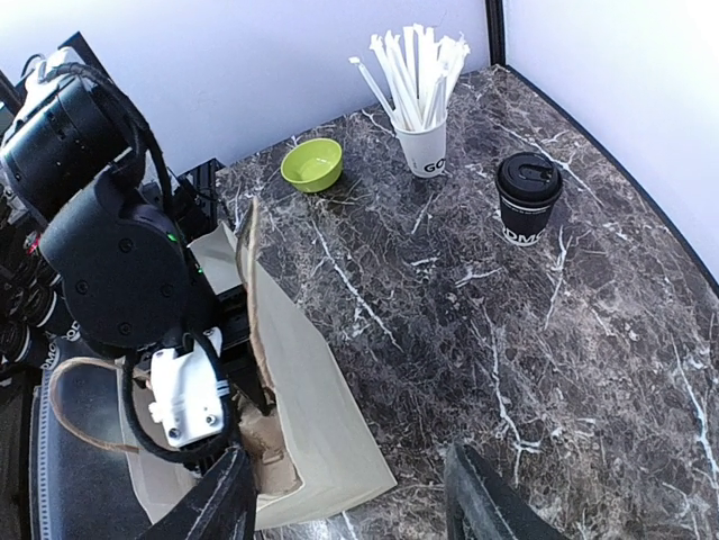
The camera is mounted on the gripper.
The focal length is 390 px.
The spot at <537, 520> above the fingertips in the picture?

No.

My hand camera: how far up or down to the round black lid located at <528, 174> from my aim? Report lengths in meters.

Move 0.008 m up.

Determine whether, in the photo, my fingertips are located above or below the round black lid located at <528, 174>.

In the photo, the fingertips are below the round black lid located at <528, 174>.

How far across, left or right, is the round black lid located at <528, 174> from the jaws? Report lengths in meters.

Close to 0.219 m to the right.

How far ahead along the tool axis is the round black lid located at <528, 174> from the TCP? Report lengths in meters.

About 0.377 m, forward only.

